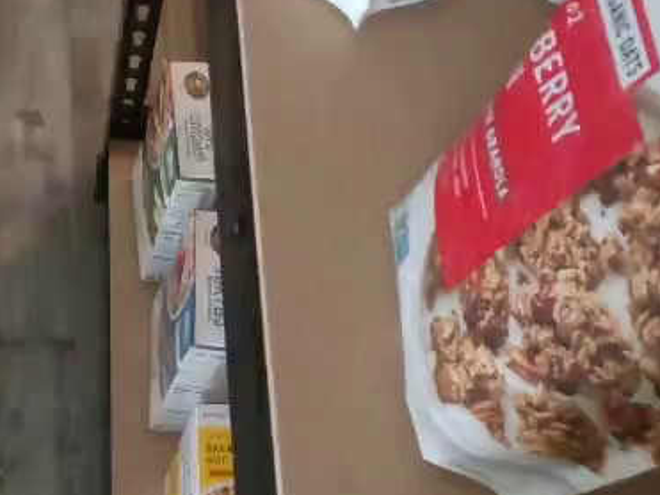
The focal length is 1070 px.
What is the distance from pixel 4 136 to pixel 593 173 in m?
1.040

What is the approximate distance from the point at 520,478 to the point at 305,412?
0.233 ft

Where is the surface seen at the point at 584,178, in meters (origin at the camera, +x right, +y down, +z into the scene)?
(0.067, -0.018, 0.284)

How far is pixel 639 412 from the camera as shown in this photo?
28.0 cm

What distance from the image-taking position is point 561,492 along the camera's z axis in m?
0.325

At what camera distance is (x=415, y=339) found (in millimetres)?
349

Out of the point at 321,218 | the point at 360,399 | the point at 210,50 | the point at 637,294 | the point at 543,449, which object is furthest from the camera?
the point at 210,50

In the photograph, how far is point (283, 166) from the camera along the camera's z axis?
15.57 inches

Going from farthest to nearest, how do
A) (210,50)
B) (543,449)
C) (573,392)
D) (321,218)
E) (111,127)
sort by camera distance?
(111,127) → (210,50) → (321,218) → (543,449) → (573,392)

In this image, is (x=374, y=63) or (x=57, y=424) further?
(x=57, y=424)

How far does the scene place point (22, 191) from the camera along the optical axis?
1187mm

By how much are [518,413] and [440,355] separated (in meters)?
0.034

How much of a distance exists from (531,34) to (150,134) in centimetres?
60.5

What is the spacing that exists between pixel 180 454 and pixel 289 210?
1.735 ft

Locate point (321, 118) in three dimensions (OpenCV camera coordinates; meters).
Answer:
(-0.003, -0.049, 0.410)

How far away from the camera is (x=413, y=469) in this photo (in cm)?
34.9

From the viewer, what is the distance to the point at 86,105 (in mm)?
1265

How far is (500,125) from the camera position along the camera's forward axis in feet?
1.049

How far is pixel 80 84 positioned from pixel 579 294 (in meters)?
1.080

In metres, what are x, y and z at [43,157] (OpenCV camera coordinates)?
(-0.327, -0.102, 1.215)

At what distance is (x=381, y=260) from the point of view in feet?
1.263

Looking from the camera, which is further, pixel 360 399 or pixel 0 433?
pixel 0 433

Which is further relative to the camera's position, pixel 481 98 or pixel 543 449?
pixel 481 98
